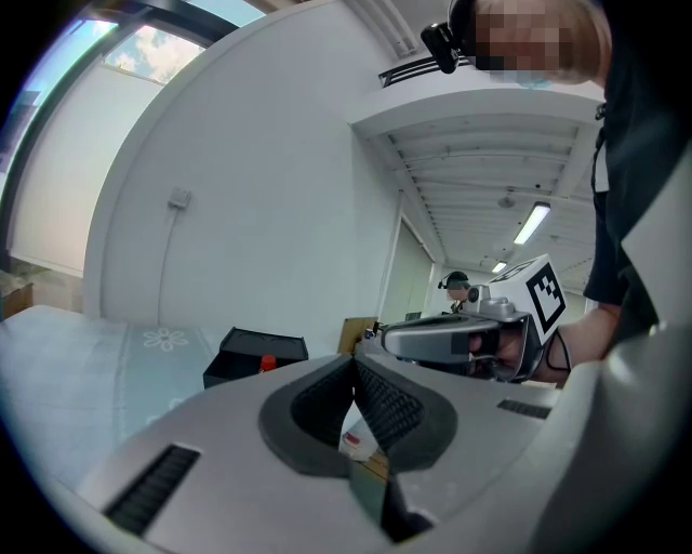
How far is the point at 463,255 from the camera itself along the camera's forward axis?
412.1 cm

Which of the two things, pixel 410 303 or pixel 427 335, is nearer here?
pixel 427 335

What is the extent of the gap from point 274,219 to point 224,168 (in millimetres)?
377

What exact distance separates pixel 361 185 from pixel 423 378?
1.602 metres

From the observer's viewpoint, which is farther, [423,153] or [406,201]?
[406,201]

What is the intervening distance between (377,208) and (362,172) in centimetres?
41.3

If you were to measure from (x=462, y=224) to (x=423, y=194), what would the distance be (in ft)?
3.637

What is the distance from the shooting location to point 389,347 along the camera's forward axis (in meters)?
0.135

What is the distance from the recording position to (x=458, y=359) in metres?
0.114

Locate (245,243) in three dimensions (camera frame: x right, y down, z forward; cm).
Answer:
(-53.8, -16.5, 76.5)

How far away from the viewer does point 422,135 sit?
126.5 cm

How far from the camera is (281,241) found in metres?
0.922

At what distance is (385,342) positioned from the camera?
14.1cm

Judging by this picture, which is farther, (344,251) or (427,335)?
(344,251)

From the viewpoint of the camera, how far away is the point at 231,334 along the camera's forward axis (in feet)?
1.407

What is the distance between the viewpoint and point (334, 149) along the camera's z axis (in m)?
1.089

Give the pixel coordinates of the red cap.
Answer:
[268,364]

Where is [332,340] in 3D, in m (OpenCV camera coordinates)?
(-0.150, 0.595, 1.433)
